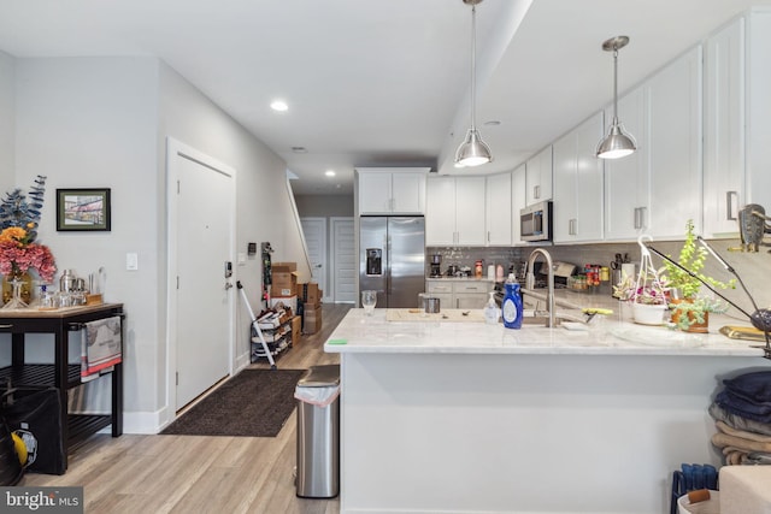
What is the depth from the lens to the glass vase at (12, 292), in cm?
247.3
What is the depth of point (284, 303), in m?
4.98
